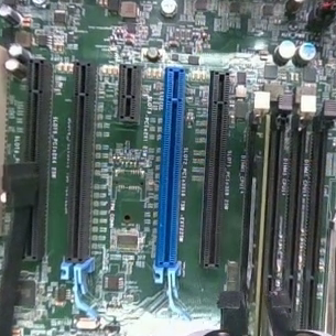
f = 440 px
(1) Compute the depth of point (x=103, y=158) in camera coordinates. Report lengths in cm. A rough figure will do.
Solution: 21 centimeters.
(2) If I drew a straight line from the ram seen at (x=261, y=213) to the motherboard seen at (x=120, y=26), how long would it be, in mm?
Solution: 110 millimeters.
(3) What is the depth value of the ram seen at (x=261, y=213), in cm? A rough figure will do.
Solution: 20 centimeters.
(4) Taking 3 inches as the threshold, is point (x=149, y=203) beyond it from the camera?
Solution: Yep.
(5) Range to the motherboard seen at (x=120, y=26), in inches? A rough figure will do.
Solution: 8 inches.
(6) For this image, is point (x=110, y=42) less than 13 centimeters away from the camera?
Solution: Nope.
